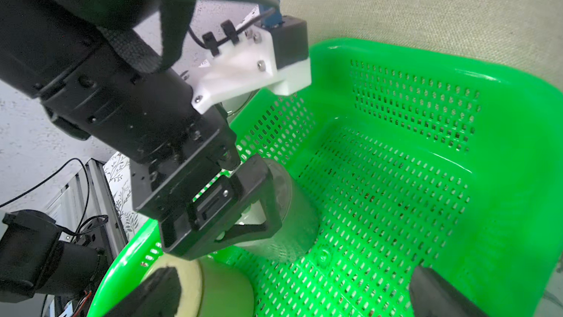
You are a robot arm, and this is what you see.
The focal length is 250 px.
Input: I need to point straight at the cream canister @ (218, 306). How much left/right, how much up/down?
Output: left 67 mm and down 131 mm
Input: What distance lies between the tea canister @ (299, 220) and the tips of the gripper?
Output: ~146 mm
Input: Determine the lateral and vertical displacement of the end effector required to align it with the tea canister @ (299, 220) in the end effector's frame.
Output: right 3 mm and down 83 mm
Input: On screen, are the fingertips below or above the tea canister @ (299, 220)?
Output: below
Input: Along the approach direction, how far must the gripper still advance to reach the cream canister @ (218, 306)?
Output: ~73 mm
